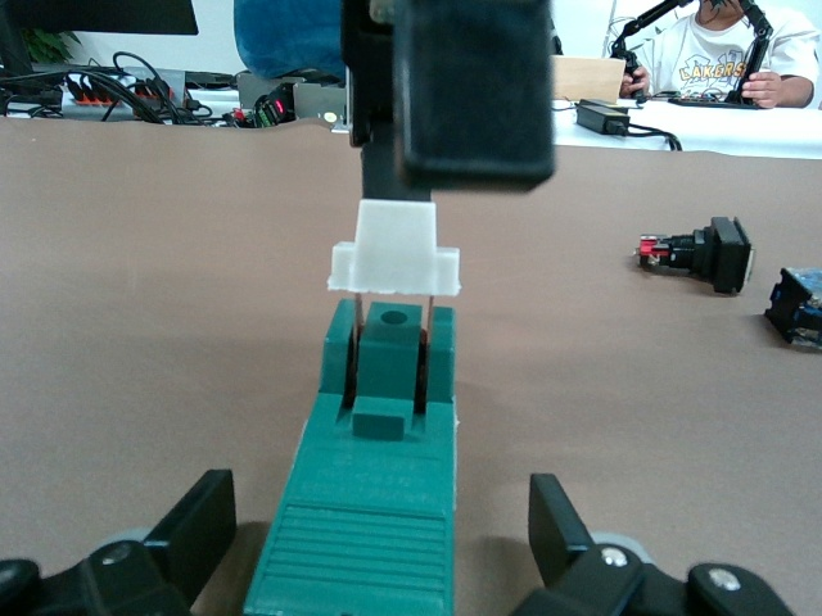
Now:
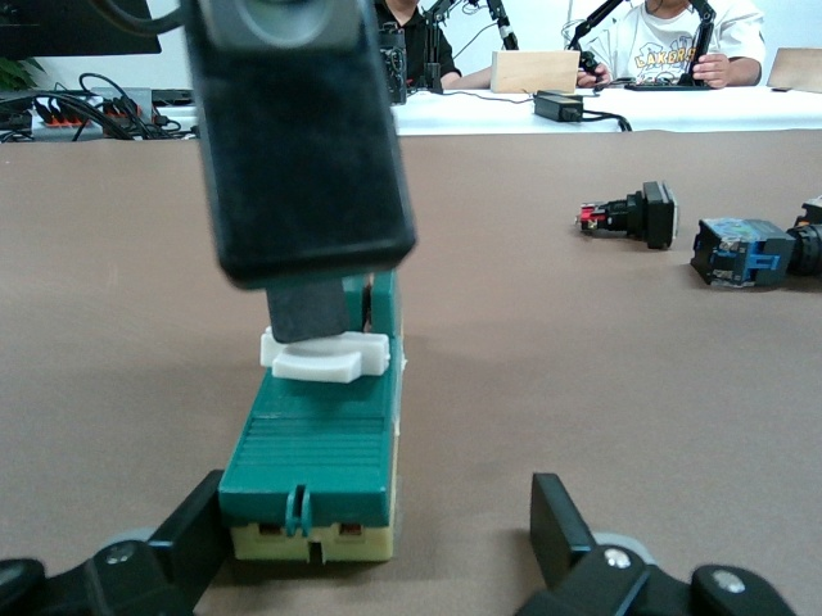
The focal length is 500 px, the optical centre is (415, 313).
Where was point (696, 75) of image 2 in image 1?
[745, 93]
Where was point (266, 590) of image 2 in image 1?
out of view
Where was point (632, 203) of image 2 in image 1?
[700, 240]
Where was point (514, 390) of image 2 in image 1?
[577, 465]
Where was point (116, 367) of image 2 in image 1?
[125, 396]
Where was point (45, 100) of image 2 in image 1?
[77, 77]
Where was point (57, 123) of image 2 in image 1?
[87, 101]
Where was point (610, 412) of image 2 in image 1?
[692, 505]
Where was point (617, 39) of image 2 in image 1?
[662, 49]
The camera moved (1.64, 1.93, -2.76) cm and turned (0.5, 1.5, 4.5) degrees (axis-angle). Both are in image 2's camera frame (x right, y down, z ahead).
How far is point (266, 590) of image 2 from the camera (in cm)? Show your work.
Same point in image 1: out of view, so can't triangulate
Depth ≈ 13.1 cm
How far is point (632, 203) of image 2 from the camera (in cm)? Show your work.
Same point in image 1: (700, 240)
Lens distortion: small
Corrected for the turn = (700, 240) rotated by (-0.5, -1.5, -4.5) degrees = (676, 224)
Disparity in x = 676 - 632 = 44 px
Pixels from centre = 676 - 415 = 261 px
Depth = (focal length · move right - pixels from centre · move ahead) / disparity = (500 · 1.64 - 261 · (-2.76)) / 44 = (820 - (-720.36)) / 44 = 1540.36 / 44 = 35.0 cm
